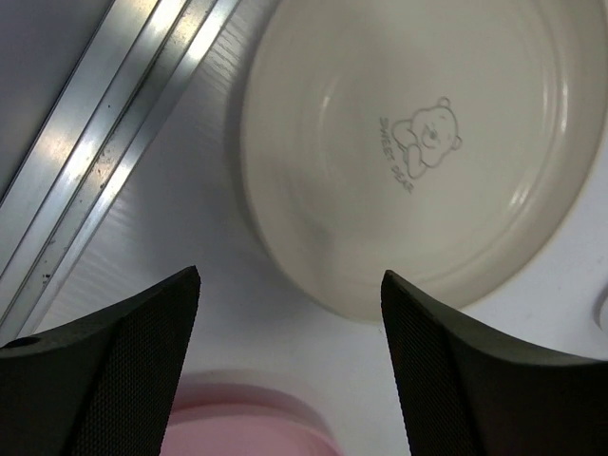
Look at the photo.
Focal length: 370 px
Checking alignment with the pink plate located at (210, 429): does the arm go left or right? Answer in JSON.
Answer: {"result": "left"}
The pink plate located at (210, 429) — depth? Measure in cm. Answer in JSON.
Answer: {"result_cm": 22.2}
